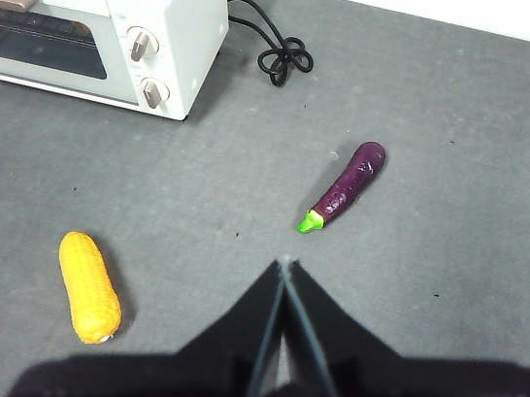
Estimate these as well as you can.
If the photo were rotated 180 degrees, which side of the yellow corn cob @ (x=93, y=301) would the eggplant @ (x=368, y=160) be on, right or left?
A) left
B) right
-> A)
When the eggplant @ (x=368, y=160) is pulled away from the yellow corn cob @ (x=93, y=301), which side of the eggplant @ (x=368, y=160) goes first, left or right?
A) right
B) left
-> A)
